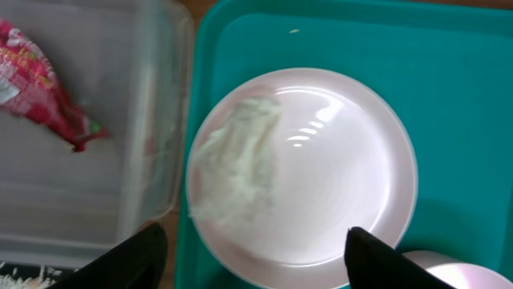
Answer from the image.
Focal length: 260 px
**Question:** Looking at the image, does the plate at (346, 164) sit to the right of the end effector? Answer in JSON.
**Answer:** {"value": true}

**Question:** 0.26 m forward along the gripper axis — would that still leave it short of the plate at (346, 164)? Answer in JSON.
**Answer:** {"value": false}

